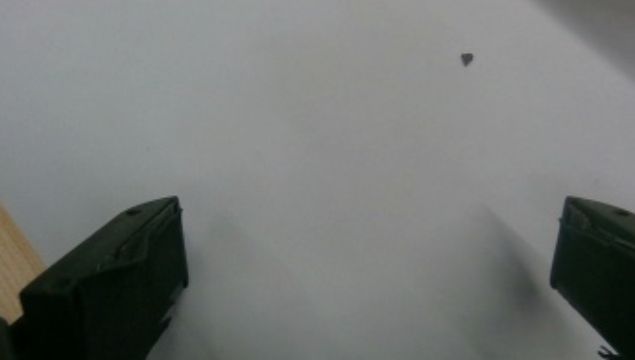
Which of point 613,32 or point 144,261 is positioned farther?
point 613,32

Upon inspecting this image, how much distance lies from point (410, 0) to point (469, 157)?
0.06 m

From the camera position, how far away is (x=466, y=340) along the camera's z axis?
0.10 meters

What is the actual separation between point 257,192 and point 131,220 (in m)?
0.04

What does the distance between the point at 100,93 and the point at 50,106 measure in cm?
1.4

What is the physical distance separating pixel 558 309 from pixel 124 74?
0.472 feet

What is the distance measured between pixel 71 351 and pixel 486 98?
0.401 ft

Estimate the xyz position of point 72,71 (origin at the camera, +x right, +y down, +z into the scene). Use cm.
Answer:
(-7.4, -3.3, 12.5)

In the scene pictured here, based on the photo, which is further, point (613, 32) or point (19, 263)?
point (613, 32)

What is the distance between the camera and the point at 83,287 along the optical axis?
0.06 metres

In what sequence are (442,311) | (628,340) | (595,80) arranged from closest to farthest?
1. (628,340)
2. (442,311)
3. (595,80)

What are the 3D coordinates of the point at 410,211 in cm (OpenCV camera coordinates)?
(2.7, 0.9, 11.4)

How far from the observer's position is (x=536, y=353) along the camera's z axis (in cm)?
10.4

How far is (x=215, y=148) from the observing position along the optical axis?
0.12 metres

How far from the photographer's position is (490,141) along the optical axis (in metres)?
0.12

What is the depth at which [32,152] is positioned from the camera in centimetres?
11.6

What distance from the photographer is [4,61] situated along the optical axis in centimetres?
12.5

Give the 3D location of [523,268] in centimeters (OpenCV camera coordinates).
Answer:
(5.8, 2.5, 11.0)

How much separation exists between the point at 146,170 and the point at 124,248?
52mm

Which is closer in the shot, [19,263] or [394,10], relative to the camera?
[19,263]

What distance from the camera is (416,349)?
0.10 m

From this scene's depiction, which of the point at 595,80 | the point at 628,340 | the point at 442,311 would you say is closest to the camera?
the point at 628,340

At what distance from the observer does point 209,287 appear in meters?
0.11
